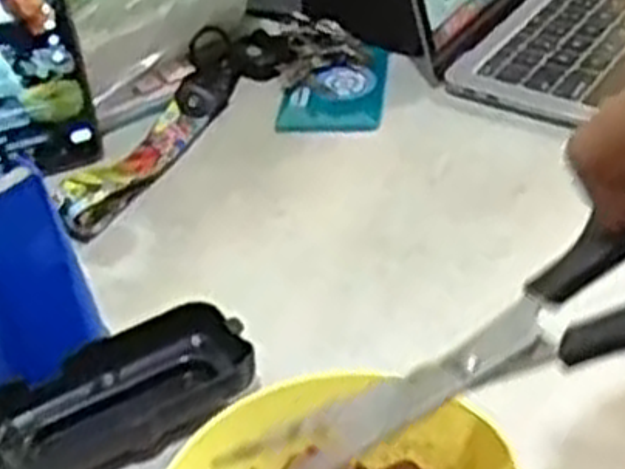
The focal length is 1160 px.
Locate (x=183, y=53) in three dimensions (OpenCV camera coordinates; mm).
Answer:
(-79, -110, 704)

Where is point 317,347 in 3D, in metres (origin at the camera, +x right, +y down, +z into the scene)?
(0.003, 0.050, 0.527)

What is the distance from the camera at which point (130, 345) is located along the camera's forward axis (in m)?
0.51

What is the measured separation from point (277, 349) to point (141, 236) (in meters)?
0.12

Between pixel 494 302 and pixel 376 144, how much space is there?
0.488 feet

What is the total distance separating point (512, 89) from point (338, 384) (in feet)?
0.96

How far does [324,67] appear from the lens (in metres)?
0.71

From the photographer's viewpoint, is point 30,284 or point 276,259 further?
point 276,259

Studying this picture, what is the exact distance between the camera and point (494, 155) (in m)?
0.63

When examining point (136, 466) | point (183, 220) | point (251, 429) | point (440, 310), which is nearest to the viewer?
point (251, 429)

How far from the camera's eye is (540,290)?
351 mm

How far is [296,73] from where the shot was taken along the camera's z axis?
27.66 inches

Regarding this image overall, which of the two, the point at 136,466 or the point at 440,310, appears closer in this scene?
the point at 136,466

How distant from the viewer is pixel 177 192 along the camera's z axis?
24.77 inches

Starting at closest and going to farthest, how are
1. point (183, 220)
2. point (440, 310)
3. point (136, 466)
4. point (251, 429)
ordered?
point (251, 429), point (136, 466), point (440, 310), point (183, 220)

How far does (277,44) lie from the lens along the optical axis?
2.316ft

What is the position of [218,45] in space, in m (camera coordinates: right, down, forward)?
(-0.058, -0.117, 0.713)

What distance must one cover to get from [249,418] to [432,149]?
0.27 metres

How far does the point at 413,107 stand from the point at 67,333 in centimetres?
25.8

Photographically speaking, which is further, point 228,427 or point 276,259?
point 276,259

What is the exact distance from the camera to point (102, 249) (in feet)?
1.95

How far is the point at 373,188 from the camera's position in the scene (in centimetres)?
62.2

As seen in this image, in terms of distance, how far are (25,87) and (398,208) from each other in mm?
210
